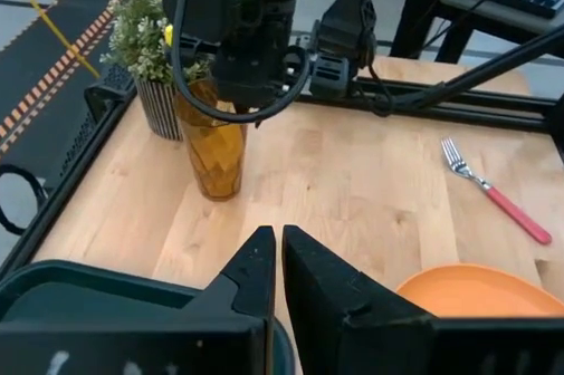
Which way and how far, horizontally and vertically, to line the fingers up with the tray located at (x=55, y=297)?
23.7 cm to the left and 22.1 cm down.
Say whether the potted plant located at (x=150, y=50) is left of the gripper.
Yes
How big a vertical shift, in the tool frame, aims the gripper at the potted plant located at (x=150, y=50)?
That's 5.1 cm up, gripper frame.
Is the gripper's aim off the amber cup located at (x=220, y=156) by no more than 5 cm?
No
